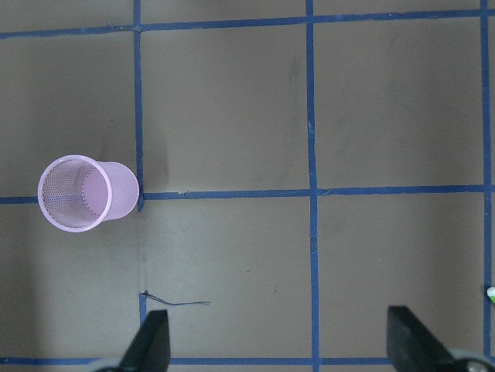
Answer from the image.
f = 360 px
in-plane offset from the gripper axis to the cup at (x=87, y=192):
25 cm to the left; 1 cm up
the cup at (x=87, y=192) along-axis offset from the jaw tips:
35 cm
